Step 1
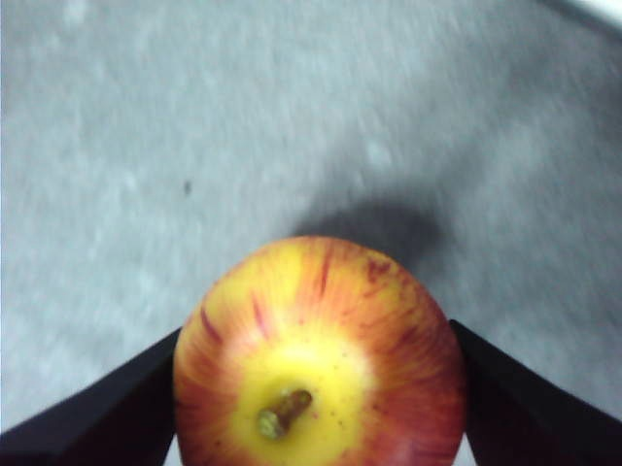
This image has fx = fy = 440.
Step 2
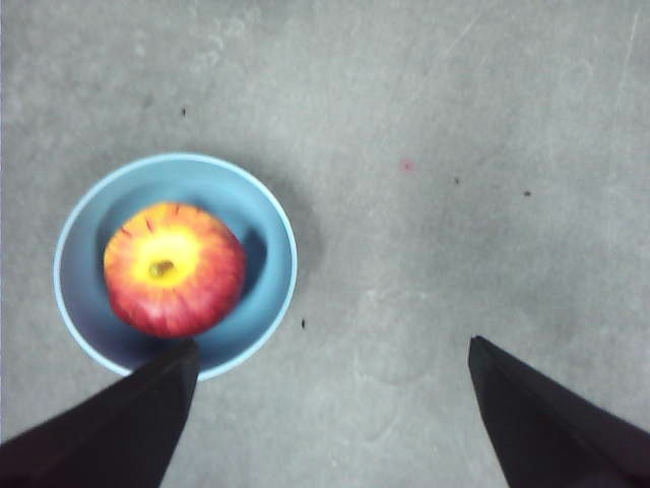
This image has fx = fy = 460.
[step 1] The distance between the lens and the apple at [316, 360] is 8.3 centimeters.
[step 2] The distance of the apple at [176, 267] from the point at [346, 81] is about 19.1 centimeters.
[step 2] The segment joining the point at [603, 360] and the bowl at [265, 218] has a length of 25.0 centimeters.
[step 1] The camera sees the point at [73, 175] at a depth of 16.4 centimeters.
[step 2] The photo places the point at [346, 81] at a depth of 33.7 centimeters.
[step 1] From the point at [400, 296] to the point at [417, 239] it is 6.4 centimeters.
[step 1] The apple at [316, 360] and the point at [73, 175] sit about 13.0 centimeters from each other.
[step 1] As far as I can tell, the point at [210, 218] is 15.7 centimeters from the camera.
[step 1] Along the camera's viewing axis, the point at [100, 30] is 16.2 centimeters out.
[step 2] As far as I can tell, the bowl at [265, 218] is 27.0 centimeters from the camera.
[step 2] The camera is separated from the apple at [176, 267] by 22.8 centimeters.
